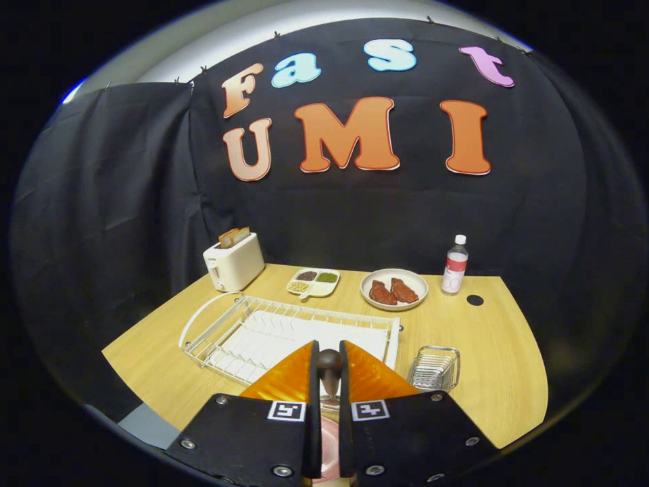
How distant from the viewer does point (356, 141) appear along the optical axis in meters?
0.64

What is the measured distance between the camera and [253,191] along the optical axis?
88.2 centimetres

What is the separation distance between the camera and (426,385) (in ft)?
0.89

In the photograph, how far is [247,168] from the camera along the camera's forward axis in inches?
33.13

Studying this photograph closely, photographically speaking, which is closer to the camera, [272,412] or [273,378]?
[272,412]

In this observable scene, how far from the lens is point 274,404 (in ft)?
0.20

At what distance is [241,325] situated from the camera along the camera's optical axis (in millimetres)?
499

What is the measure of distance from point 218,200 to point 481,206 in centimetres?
109.3

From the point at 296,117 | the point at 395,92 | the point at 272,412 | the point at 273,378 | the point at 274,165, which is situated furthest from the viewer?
the point at 274,165

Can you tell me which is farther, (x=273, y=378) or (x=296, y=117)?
(x=296, y=117)

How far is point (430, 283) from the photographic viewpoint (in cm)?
60.7

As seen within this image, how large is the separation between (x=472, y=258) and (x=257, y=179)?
890 millimetres

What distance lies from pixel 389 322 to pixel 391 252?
0.40 metres

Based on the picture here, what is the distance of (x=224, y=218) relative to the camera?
1.02m

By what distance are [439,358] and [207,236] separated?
1120 millimetres

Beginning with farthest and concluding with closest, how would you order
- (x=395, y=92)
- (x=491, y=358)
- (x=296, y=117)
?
(x=296, y=117) → (x=395, y=92) → (x=491, y=358)

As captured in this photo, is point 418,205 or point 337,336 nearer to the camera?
point 337,336

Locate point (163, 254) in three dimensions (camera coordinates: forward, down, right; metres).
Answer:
(0.861, 0.052, -0.777)

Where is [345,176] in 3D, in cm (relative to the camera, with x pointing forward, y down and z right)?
(71.0, -25.6, 6.8)

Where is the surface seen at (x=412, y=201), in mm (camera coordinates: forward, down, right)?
(657, -154, 280)

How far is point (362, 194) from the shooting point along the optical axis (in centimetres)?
71.3

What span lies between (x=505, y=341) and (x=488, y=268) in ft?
1.25

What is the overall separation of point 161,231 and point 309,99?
90.8cm
